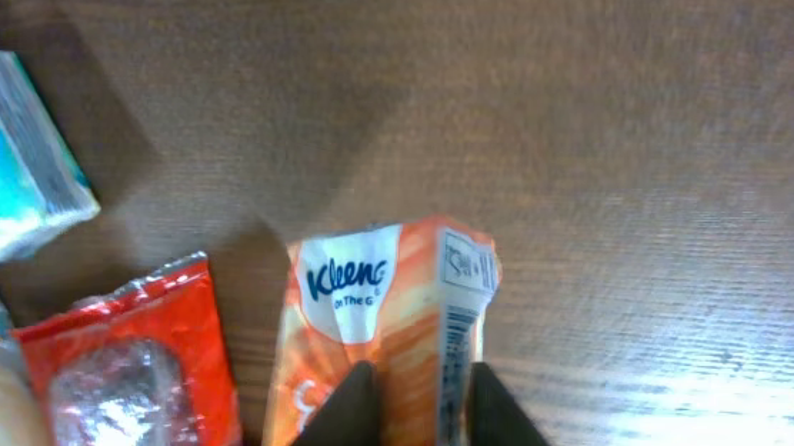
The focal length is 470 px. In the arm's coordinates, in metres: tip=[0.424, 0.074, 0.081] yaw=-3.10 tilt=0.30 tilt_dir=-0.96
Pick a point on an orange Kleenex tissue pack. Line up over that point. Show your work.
Orange Kleenex tissue pack: at (392, 286)
Spot straight below the gripper: (417, 385)
Offset right in the image ≈ -0.003 m
Offset up in the image ≈ 0.023 m
Image right, in the arm's axes = (cos(yaw), sin(yaw)) = (cos(-3.10), sin(-3.10)) = (-0.999, -0.042)
Image up, in the arm's axes = (-sin(yaw), cos(yaw)) = (0.042, -0.999)
Move = offset right · image right + offset up · image up = -0.003 · (-0.999, -0.042) + 0.023 · (0.042, -0.999) = (0.004, -0.023) m
Target = tip + move = (0.424, 0.074) + (0.004, -0.023) = (0.428, 0.051) m
Length of the move = √(0.004² + (-0.023)²) = 0.023 m
Lined up before moving (within 0.02 m)? 0.023 ≥ 0.02, so no
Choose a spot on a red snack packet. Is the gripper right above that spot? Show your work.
Red snack packet: at (126, 355)
Spot straight below the gripper: (417, 385)
Offset right in the image ≈ -0.133 m
Offset up in the image ≈ -0.039 m (measured parallel to the ground, though from here the point appears above the landing spot)
Image right, in the arm's axes = (cos(yaw), sin(yaw)) = (cos(-3.10), sin(-3.10)) = (-0.999, -0.042)
Image up, in the arm's axes = (-sin(yaw), cos(yaw)) = (0.042, -0.999)
Move = offset right · image right + offset up · image up = -0.133 · (-0.999, -0.042) + (-0.039) · (0.042, -0.999) = (0.131, 0.045) m
Target = tip + move = (0.424, 0.074) + (0.131, 0.045) = (0.555, 0.119) m
Length of the move = √(0.131² + 0.045²) = 0.139 m
Lined up (within 0.02 m)? 0.139 ≥ 0.02, so no
